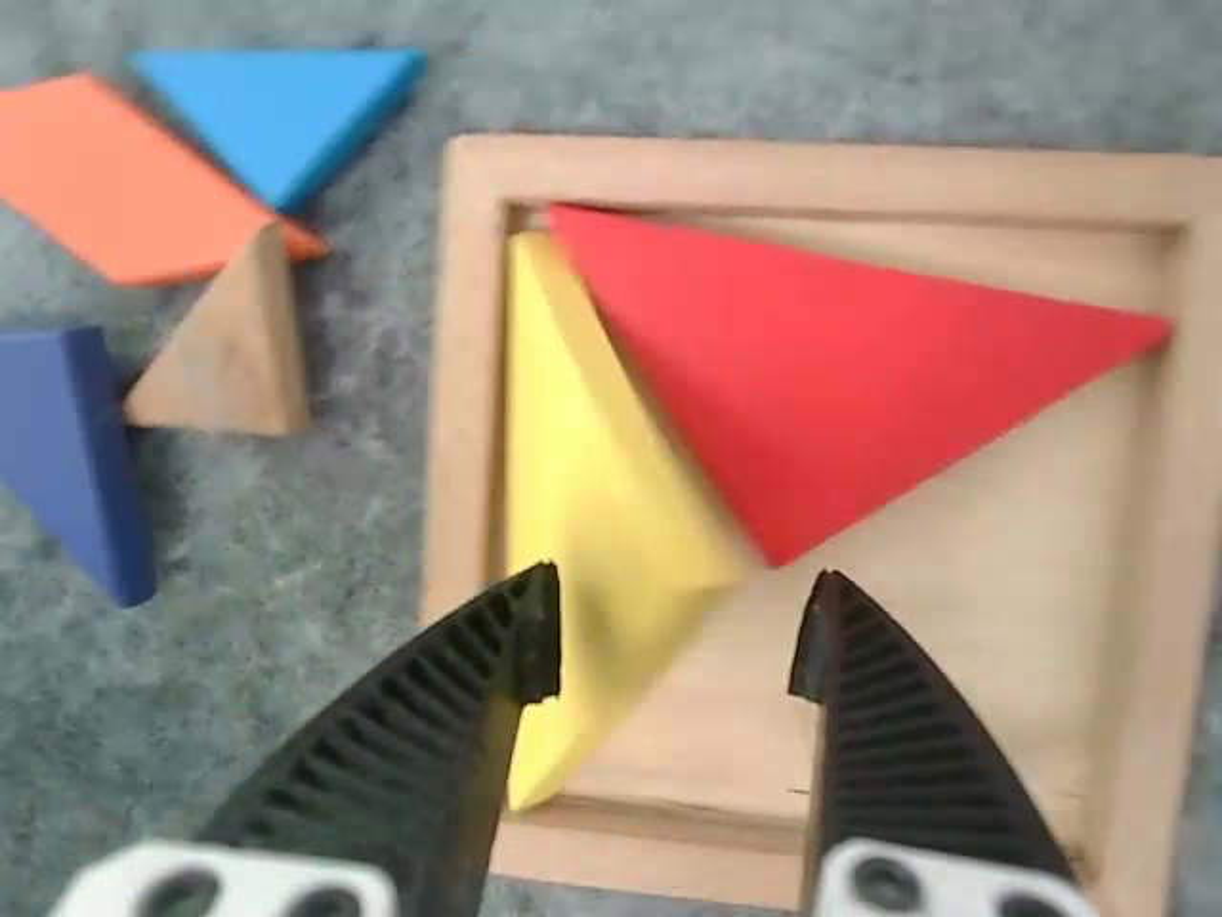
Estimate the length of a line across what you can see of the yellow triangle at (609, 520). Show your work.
Physical span ≈ 3.8 cm
Edges: (505, 520), (728, 520)
Apparent span = 728 − 505 = 223 px
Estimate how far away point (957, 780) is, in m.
0.09
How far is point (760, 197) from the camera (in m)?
0.13
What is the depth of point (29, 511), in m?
0.15
